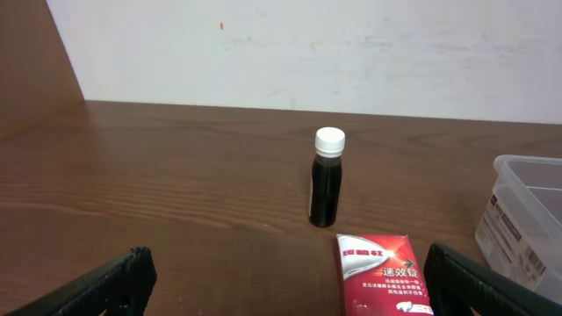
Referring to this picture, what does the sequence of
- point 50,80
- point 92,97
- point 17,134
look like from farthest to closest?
point 92,97 → point 50,80 → point 17,134

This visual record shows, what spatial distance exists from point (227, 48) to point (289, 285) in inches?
18.48

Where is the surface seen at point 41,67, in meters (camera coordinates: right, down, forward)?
(-0.488, -0.185, 0.572)

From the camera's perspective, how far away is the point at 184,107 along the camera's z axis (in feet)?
2.105

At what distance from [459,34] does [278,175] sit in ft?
1.367

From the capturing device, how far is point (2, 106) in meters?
0.506

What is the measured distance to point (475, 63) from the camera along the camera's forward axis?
0.530m

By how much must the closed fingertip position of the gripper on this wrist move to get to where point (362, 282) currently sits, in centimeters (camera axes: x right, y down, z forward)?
(6.6, 6.8, 13.8)

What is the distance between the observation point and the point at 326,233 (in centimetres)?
32.6

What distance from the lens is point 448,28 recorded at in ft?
1.658

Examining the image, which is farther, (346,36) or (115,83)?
(115,83)

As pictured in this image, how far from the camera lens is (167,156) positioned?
18.22 inches

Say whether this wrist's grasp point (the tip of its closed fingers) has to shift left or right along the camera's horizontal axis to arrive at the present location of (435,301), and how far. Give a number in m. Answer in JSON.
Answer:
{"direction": "right", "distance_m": 0.049}

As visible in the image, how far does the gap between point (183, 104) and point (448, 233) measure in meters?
0.571

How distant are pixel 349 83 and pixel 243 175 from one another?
30.5 cm

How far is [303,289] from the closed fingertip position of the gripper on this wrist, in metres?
0.195

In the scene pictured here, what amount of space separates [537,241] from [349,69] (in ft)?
1.395

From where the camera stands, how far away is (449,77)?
21.62 inches

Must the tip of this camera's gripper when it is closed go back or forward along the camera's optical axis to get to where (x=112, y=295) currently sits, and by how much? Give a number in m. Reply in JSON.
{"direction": "back", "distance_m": 0.021}

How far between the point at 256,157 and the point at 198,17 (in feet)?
1.008

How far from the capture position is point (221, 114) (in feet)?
1.997

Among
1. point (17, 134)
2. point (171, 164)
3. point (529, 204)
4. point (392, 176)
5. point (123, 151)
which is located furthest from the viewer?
point (17, 134)

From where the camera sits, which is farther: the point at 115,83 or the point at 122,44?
the point at 115,83

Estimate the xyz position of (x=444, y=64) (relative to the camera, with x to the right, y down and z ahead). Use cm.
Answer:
(30.7, -17.8, 53.7)

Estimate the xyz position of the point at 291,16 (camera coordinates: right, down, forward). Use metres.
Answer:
(0.015, -0.263, 0.525)

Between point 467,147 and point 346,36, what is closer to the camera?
point 467,147

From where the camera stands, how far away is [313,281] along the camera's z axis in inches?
10.80
